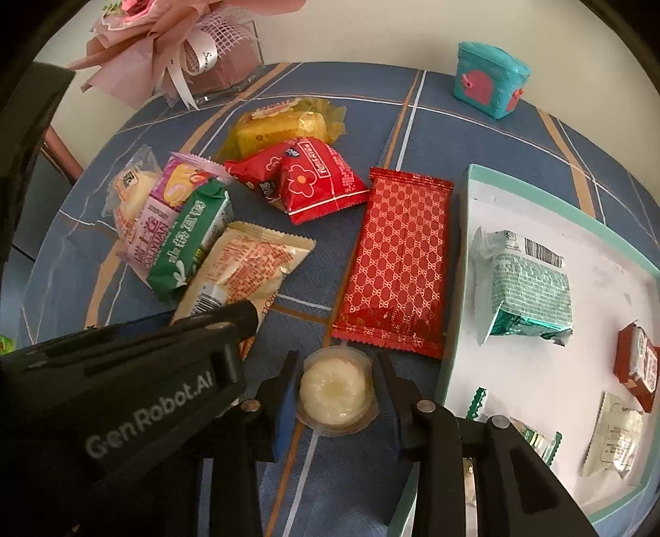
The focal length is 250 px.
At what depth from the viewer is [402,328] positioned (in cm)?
12.9

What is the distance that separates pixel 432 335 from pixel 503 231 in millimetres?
74

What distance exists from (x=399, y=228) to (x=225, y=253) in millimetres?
101

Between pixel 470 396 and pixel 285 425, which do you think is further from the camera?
pixel 470 396

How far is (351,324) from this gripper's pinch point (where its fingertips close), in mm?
20

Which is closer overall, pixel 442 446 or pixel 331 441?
pixel 442 446

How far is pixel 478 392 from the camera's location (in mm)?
111

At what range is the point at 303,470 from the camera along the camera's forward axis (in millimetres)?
111

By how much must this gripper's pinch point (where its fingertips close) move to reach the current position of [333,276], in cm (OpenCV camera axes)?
(-0.1, -4.4, 2.0)

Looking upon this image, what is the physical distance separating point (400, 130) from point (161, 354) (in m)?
0.24

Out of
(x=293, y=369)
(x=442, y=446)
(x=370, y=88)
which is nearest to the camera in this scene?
(x=442, y=446)

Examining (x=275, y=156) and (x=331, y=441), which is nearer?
(x=331, y=441)

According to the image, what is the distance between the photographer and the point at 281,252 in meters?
0.12

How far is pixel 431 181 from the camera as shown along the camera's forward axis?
15.8 cm

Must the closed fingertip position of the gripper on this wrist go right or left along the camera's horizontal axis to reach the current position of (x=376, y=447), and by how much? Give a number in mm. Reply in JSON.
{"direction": "right", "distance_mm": 21}

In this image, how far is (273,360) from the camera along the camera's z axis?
0.14 m

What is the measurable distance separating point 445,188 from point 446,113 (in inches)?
5.28

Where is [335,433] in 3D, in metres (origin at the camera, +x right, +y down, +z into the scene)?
(0.001, 0.070, 0.109)

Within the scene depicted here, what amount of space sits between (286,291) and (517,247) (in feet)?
0.45

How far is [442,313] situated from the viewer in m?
0.13

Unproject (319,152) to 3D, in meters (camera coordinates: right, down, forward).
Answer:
(-0.009, -0.084, 0.138)

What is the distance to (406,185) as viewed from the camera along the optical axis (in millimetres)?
156

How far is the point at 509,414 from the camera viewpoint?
10.7 centimetres

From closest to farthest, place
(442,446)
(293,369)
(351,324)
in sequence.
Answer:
(442,446), (293,369), (351,324)

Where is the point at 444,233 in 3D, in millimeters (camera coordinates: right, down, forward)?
(68, -35, 144)

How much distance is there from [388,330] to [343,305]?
0.090 feet

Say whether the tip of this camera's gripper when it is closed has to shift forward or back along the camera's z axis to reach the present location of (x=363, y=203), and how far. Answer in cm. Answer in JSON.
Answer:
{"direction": "forward", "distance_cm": 3.6}
